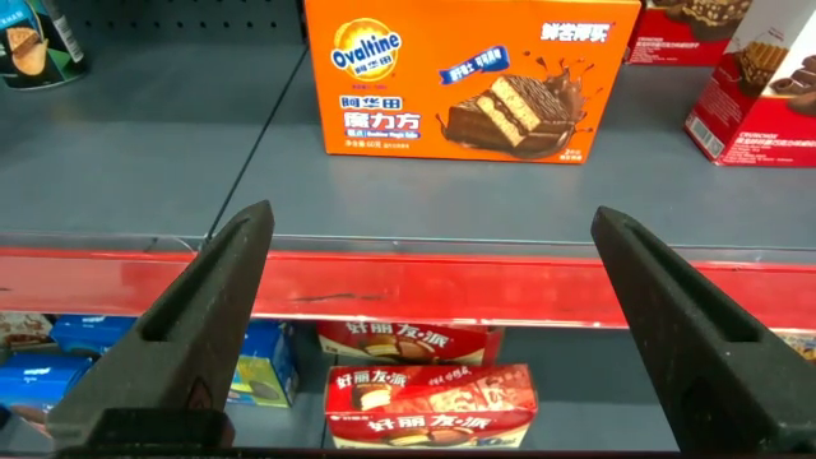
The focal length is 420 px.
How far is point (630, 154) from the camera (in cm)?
29.2
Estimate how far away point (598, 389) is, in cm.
58.5
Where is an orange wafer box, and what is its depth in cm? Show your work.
Location: (472, 77)
Opposite edges: (315, 82), (613, 82)
Size in the image = 613 - 315 = 298 px
Physical size ~ 17.8 cm
Depth = focal length * physical size / size in the image = 420 * 17.8 / 298 = 25.1 cm
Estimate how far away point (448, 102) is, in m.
0.26
